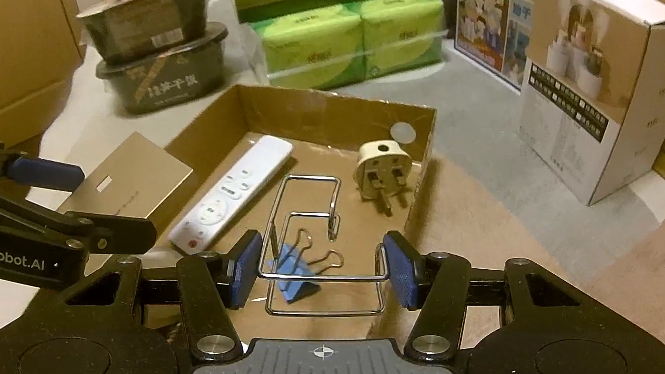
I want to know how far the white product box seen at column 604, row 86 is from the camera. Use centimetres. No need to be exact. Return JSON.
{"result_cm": 23}
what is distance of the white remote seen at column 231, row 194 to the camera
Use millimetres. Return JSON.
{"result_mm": 320}
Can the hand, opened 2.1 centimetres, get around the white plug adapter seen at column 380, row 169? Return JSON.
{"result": false}
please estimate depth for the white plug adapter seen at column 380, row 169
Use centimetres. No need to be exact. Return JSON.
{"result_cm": 30}
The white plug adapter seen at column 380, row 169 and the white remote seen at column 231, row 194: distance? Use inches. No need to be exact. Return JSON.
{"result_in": 5}
